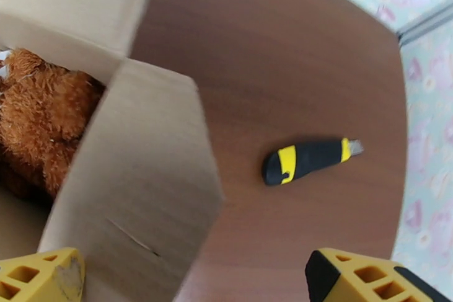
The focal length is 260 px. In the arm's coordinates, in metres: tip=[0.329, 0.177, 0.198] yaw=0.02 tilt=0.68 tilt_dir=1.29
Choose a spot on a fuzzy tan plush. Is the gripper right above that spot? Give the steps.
Fuzzy tan plush: pixel (26, 119)
Spot straight below the gripper: (202, 257)
Error right in the image ≈ -0.118 m
Error up in the image ≈ 0.072 m
Image right, in the arm's axes = (cos(yaw), sin(yaw)) = (cos(0.02), sin(0.02)) = (1.000, 0.020)
Image up, in the arm's axes = (-sin(yaw), cos(yaw)) = (-0.020, 1.000)
Move = error right · image right + error up · image up = -0.118 · (1.000, 0.020) + 0.072 · (-0.020, 1.000) = (-0.119, 0.070) m
New position = tip + move = (0.329, 0.177) + (-0.119, 0.070) = (0.210, 0.247) m
Length of the move = √((-0.119)² + 0.070²) = 0.138 m
Lined up (within 0.02 m)? 0.138 ≥ 0.02, so no
